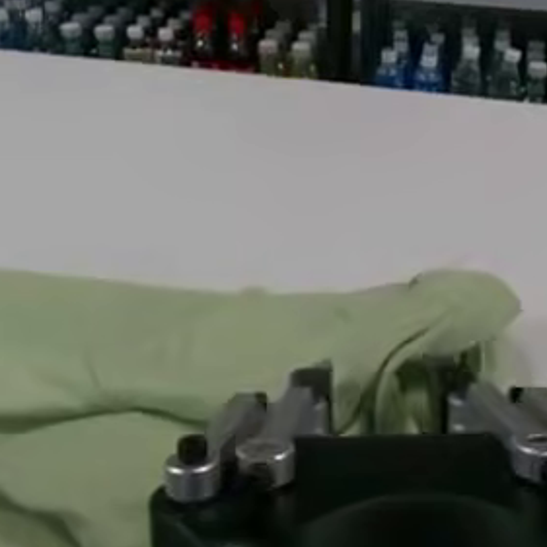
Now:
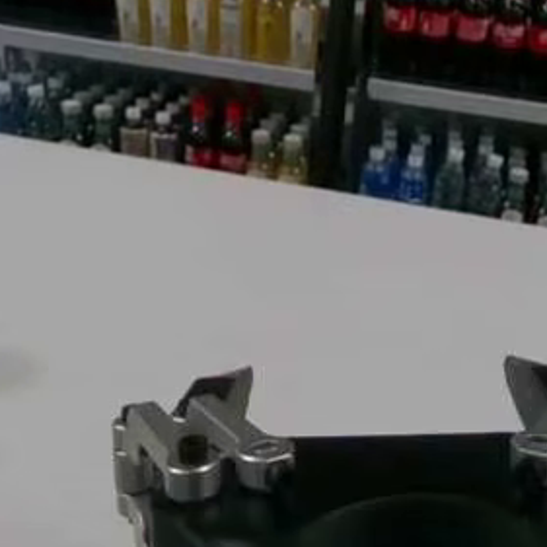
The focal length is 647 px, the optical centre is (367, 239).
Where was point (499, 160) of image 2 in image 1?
[516, 55]
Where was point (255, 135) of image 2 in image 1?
[262, 46]
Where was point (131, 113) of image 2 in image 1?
[133, 32]
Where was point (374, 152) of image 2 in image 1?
[386, 55]
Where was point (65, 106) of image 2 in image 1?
[65, 29]
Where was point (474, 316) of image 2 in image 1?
[497, 201]
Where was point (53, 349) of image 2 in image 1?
[71, 256]
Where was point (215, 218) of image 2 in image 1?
[224, 121]
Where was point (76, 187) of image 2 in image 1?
[80, 99]
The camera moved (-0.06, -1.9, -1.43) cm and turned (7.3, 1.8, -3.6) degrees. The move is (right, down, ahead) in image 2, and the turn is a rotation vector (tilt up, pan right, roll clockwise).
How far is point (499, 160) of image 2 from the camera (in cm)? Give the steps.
Same point in image 1: (516, 55)
Lens distortion: small
Corrected for the turn = (516, 55) rotated by (-7.3, -1.8, 3.6) degrees = (499, 151)
Disparity in y = 151 − 160 = -9 px, too small to triangulate
Depth by eye ≈ 131.6 cm
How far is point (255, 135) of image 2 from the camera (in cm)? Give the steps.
Same point in image 1: (262, 46)
Lens distortion: small
Corrected for the turn = (262, 46) rotated by (-7.3, -1.8, 3.6) degrees = (254, 126)
Disparity in y = 126 − 135 = -9 px, too small to triangulate
Depth by eye ≈ 136.6 cm
